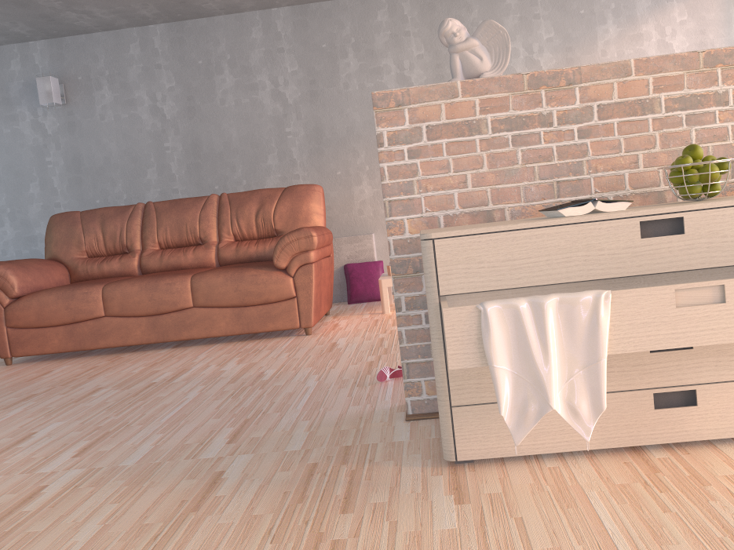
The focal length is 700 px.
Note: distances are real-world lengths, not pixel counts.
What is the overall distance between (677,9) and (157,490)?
5444mm

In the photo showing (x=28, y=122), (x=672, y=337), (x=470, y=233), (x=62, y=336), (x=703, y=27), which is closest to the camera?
(x=672, y=337)

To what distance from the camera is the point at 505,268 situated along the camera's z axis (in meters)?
1.74

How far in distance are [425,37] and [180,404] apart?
3.97 meters

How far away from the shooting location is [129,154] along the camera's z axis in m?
5.98

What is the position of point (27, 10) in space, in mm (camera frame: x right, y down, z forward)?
(-2511, -1959, 5200)

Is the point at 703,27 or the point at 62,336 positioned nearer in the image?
the point at 62,336

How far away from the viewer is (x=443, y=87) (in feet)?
7.08

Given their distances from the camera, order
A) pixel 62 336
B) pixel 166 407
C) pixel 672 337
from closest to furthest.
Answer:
pixel 672 337
pixel 166 407
pixel 62 336

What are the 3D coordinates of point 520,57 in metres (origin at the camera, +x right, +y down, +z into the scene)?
(1.25, -1.77, 5.65)

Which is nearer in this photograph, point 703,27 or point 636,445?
point 636,445

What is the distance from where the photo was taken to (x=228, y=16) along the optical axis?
5.80 metres

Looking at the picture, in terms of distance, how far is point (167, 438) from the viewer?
2370 mm

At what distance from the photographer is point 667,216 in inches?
66.7

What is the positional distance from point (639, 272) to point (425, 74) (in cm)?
434

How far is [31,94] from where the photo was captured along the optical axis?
5999mm

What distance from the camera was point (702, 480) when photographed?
5.08ft

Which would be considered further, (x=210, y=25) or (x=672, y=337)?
(x=210, y=25)

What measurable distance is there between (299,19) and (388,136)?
157 inches

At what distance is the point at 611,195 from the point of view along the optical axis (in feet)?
7.04

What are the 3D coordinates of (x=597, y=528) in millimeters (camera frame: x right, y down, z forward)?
(461, 508, 1387)

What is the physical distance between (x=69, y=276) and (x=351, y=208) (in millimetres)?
2247

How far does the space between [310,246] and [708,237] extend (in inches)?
108
